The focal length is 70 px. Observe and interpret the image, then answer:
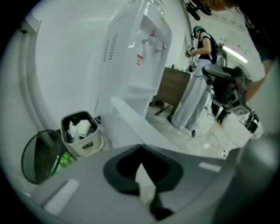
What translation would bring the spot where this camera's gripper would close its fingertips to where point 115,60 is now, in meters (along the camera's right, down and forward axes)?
(-0.091, -0.230, 0.075)

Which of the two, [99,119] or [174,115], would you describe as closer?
[99,119]

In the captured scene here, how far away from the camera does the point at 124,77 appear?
0.709 ft

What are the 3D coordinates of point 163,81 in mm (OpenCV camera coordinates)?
(372, -486, 984)

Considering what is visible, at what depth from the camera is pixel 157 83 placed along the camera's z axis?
15.73 inches

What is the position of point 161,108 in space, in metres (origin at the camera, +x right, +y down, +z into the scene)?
(0.414, -0.064, 1.252)

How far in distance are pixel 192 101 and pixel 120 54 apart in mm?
795

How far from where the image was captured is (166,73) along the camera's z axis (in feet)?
2.980

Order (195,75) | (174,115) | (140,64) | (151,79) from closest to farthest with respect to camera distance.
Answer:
(140,64) → (151,79) → (195,75) → (174,115)

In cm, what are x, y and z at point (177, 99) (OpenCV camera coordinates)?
(56.7, -19.1, 92.8)

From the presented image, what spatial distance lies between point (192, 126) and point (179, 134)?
1.059 feet

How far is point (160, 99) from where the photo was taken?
3.624 feet

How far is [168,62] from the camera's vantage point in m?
0.981

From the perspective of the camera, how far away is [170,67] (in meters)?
0.850

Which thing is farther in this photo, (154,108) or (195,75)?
(154,108)

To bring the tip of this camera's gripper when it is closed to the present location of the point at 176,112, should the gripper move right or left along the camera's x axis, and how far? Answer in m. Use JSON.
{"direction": "right", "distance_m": 0.460}

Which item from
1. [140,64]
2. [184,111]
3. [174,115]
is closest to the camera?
[140,64]

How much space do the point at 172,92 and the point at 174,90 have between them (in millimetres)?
49

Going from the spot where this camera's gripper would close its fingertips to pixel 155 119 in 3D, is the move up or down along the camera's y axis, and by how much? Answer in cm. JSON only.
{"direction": "down", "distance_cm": 5.5}

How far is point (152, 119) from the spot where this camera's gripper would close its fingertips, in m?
0.814

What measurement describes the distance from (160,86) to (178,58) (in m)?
0.988

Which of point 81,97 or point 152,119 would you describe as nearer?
point 81,97

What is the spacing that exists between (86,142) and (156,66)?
1.820 ft

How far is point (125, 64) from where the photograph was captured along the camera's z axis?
7.66 inches

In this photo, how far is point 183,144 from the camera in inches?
24.99

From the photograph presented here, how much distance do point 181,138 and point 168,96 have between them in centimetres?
64.0

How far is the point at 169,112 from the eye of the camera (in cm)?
119.7
